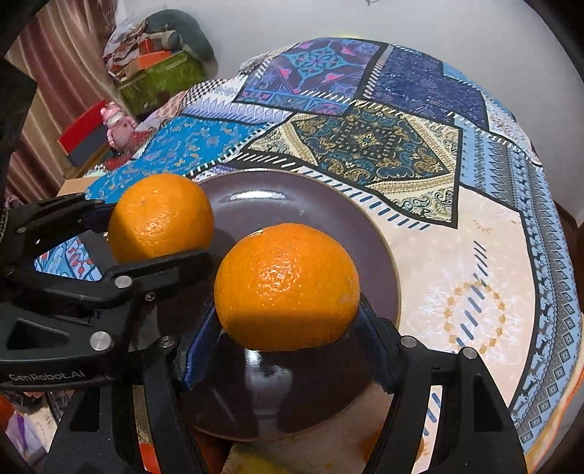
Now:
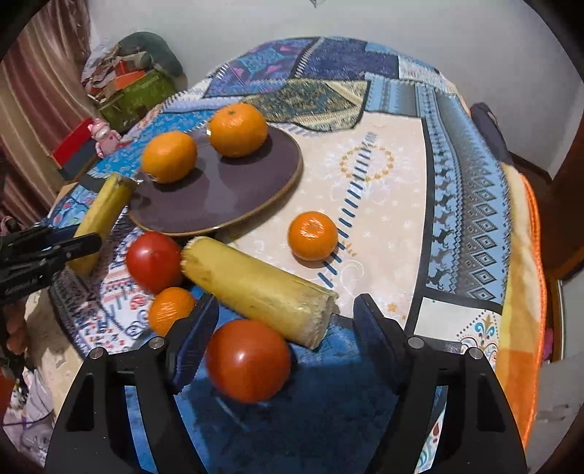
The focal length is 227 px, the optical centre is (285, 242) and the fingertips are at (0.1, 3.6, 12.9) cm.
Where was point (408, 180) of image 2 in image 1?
[510, 360]
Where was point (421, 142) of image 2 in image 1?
[531, 284]
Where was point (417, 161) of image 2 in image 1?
[524, 327]
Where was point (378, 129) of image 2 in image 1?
[483, 235]
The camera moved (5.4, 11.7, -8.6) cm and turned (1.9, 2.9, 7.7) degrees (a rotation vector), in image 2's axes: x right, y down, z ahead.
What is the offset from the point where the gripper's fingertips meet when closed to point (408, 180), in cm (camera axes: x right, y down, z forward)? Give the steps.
Same point in image 1: (510, 360)
Lens distortion: too large to triangulate
Estimated depth: about 17.1 cm
Right of the camera: about 10.7 cm
Down from the camera: about -5.4 cm
Offset = (right, down, depth) - fingertips = (10.7, -5.4, 17.1) - (0.1, 3.6, 12.9) = (10.6, -9.0, 4.2) cm
Would the fingertips close on that exact spot? no
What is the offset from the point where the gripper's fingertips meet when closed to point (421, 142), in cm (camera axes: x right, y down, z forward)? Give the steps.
Same point in image 1: (531, 284)
Lens distortion: too large to triangulate
Estimated depth: about 19.6 cm
Right of the camera: about 14.8 cm
Down from the camera: about -10.9 cm
Offset = (right, down, depth) - fingertips = (14.8, -10.9, 19.6) - (0.1, 3.6, 12.9) = (14.7, -14.5, 6.7) cm
Would the fingertips close on that exact spot? no
